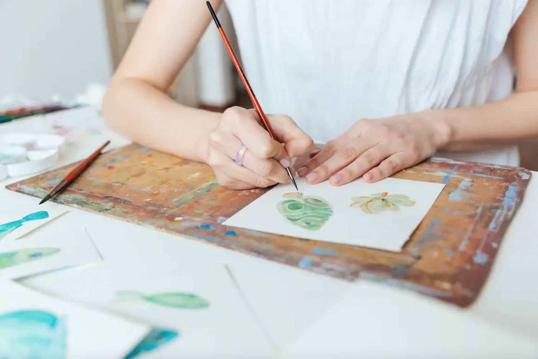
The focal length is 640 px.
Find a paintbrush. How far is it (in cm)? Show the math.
Location: (74, 174)
Opposite edges: (39, 204), (109, 141)
Span in pixels = sqrt((109 - 39)**2 + (204 - 141)**2) = 94 px
Actual span ~ 11.3 cm
Depth = focal length * actual span / span in pixels = 640 * 11.3 / 94 = 76.9 cm
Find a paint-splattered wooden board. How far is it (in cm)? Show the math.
Location: (206, 205)
Opposite edges: (7, 186), (500, 239)
Span in pixels = sqrt((500 - 7)**2 + (239 - 186)**2) = 496 px
Actual span ~ 51.3 cm
Depth = focal length * actual span / span in pixels = 640 * 51.3 / 496 = 66.2 cm
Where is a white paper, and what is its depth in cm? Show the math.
Location: (344, 213)
Opposite edges: (224, 223), (429, 208)
Span in pixels = sqrt((429 - 224)**2 + (223 - 208)**2) = 206 px
Actual span ~ 21.1 cm
Depth = focal length * actual span / span in pixels = 640 * 21.1 / 206 = 65.6 cm
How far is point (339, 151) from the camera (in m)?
0.782
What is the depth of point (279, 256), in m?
0.592
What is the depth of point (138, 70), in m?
1.010
